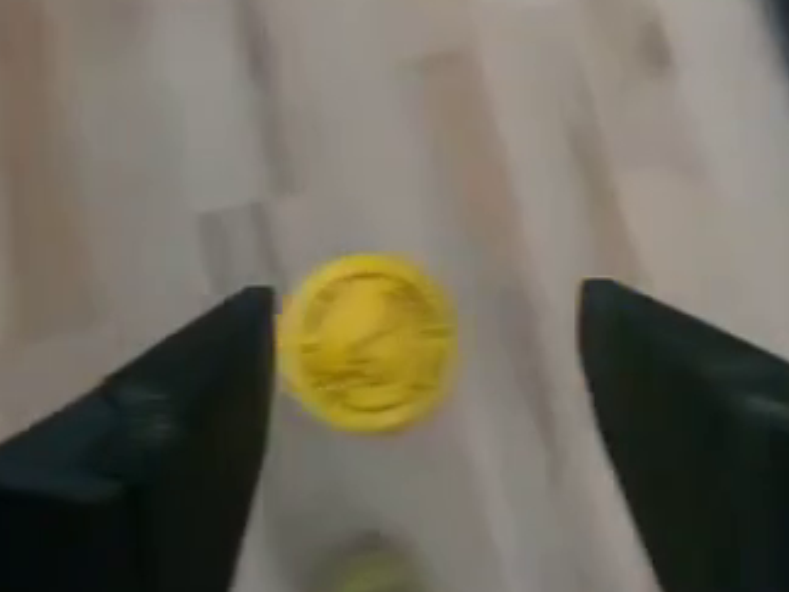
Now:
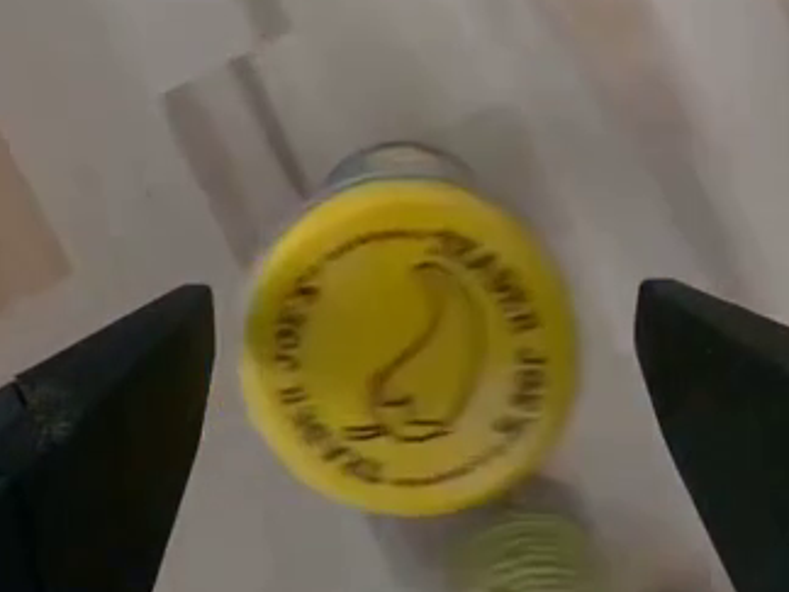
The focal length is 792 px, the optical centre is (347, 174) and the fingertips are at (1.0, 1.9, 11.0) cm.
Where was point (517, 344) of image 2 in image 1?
[431, 344]
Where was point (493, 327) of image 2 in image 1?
[417, 334]
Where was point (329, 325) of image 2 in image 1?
[336, 314]
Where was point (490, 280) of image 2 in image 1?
[420, 308]
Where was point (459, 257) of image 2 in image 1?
[407, 293]
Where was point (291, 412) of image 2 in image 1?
[305, 357]
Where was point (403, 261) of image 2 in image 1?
[379, 289]
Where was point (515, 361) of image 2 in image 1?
[428, 353]
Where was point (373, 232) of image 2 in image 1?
[367, 272]
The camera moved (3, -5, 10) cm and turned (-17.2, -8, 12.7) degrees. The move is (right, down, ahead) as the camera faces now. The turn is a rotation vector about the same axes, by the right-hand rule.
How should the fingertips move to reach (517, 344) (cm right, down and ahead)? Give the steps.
Match in image 1: (431, 344)
Lens distortion: small
Without the rotation = (431, 344) rotated by (17.2, 8, -12.7) degrees = (553, 71)
Disparity in y = 71 - 344 = -273 px
Pixels from centre = 71 - 174 = -103 px
Depth = (focal length * move down - pixels from centre * move ahead) / disparity = (792 * (-5) - (-103) * 10) / (-273) = (-3960 - (-1030)) / (-273) = -2930 / (-273) = 10.7 cm
Right of the camera = (x - centre x) * depth / focal length = (517 - 347) * 10.7 / 792 = 2.3 cm
Down from the camera = (y - centre y) * depth / focal length = (344 - 174) * 10.7 / 792 = 2.3 cm
Offset = (right, down, depth) - fingertips = (2.3, 2.3, 10.7) - (1.0, 1.9, 11.0) = (1.3, 0.4, -0.3) cm
Between the fingers? yes
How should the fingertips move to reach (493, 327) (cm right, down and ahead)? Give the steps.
Match in image 1: (417, 334)
Lens distortion: small
Without the rotation = (417, 334) rotated by (17.2, 8, -12.7) degrees = (537, 64)
Disparity in y = 64 - 327 = -263 px
Pixels from centre = 64 - 174 = -110 px
Depth = (focal length * move down - pixels from centre * move ahead) / disparity = (792 * (-5) - (-110) * 10) / (-263) = (-3960 - (-1100)) / (-263) = -2860 / (-263) = 10.9 cm
Right of the camera = (x - centre x) * depth / focal length = (493 - 347) * 10.9 / 792 = 2.0 cm
Down from the camera = (y - centre y) * depth / focal length = (327 - 174) * 10.9 / 792 = 2.1 cm
Offset = (right, down, depth) - fingertips = (2.0, 2.1, 10.9) - (1.0, 1.9, 11.0) = (1.0, 0.2, -0.1) cm
Between the fingers? yes
